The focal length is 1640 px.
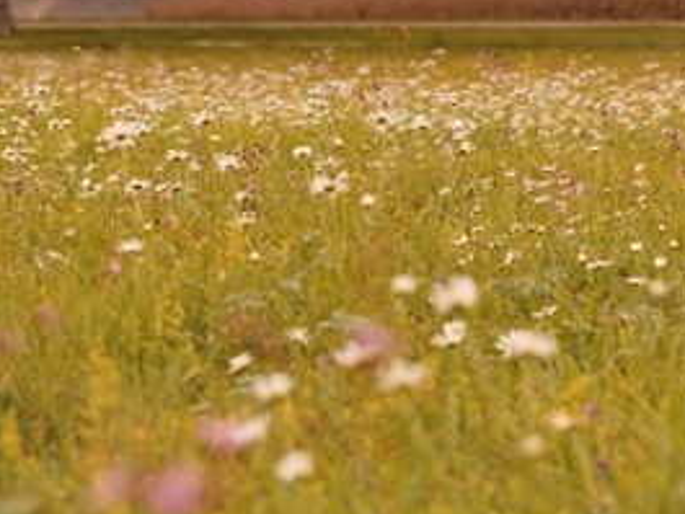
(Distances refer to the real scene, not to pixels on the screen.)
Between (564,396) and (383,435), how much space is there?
0.49m

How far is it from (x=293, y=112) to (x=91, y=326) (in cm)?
681

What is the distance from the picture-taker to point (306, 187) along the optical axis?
824cm

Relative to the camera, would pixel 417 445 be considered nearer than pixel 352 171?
Yes

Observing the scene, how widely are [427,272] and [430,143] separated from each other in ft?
12.1

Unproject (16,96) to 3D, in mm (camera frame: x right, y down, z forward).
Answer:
(-2832, -1399, 14493)

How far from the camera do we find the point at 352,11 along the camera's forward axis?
54282 mm

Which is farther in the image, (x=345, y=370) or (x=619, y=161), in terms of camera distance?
(x=619, y=161)

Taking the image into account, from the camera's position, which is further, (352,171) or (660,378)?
(352,171)

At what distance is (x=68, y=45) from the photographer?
31.2 meters

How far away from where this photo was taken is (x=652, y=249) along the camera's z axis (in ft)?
21.7

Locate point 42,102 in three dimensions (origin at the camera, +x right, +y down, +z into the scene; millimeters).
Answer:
(-2255, -1171, 12524)

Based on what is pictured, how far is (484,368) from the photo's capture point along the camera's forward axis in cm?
475

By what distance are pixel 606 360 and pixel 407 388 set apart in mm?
812

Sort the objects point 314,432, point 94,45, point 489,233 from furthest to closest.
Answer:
1. point 94,45
2. point 489,233
3. point 314,432

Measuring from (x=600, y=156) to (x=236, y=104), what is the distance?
15.1 feet

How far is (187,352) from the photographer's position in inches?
205

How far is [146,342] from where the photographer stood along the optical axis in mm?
5303

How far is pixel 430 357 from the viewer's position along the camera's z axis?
4.94 m

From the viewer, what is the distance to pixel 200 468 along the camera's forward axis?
3.71 meters

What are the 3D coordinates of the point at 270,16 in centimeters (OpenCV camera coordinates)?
(-242, -805, 5503)

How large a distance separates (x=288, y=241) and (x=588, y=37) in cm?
2708

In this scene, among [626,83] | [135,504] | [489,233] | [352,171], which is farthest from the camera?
[626,83]
